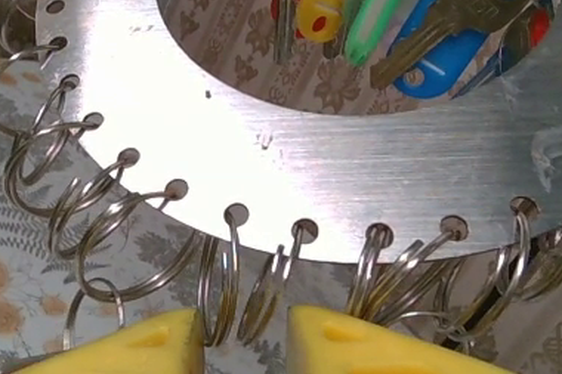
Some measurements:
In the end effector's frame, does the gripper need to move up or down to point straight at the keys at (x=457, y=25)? up
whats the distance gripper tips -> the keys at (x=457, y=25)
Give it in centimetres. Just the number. 10.6
